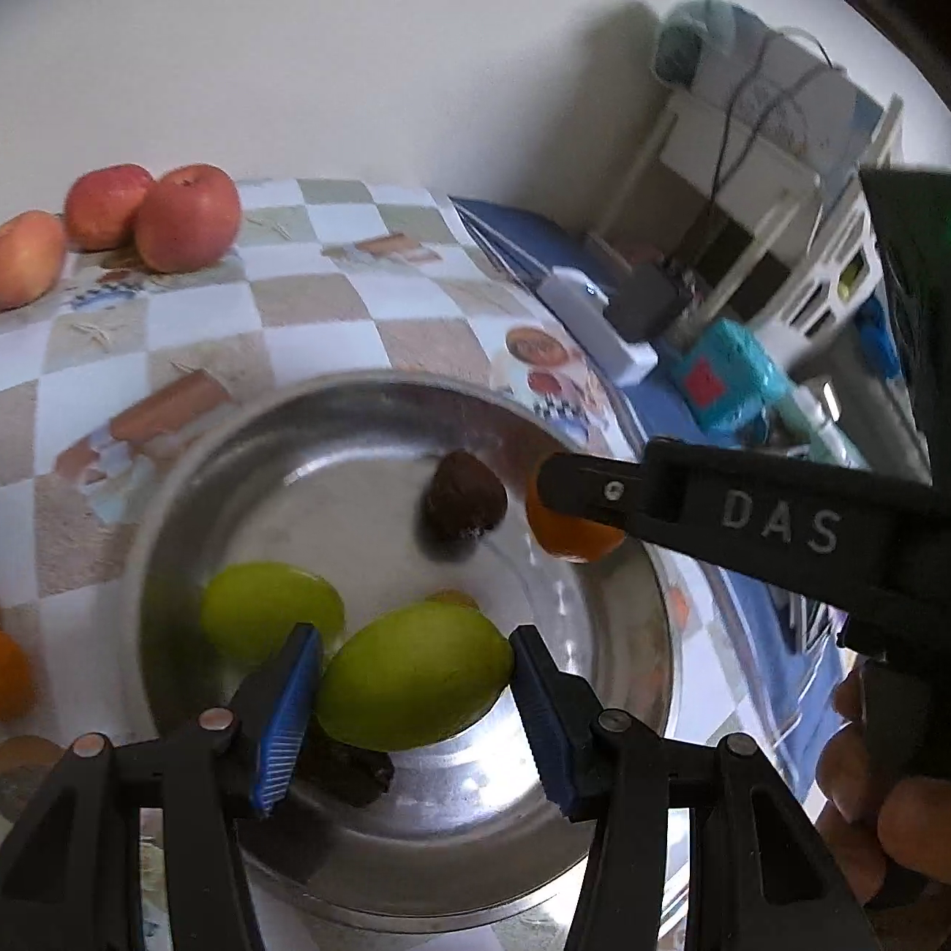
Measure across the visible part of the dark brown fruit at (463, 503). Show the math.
Physical size ≈ 3.7 cm
Endpoints: (427, 485), (500, 523)
Size in the image = √((500 - 427)² + (523 - 485)²) = 82 px
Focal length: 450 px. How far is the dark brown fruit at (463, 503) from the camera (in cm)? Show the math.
Distance from the camera = focal length · physical size / size in the image = 450 · 3.7 / 82 = 20.3 cm
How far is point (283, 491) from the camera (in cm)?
19.2
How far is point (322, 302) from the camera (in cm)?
25.0
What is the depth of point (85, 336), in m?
0.195
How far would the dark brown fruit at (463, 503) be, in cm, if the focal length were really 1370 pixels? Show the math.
Distance from the camera = focal length · physical size / size in the image = 1370 · 3.7 / 82 = 61.8 cm
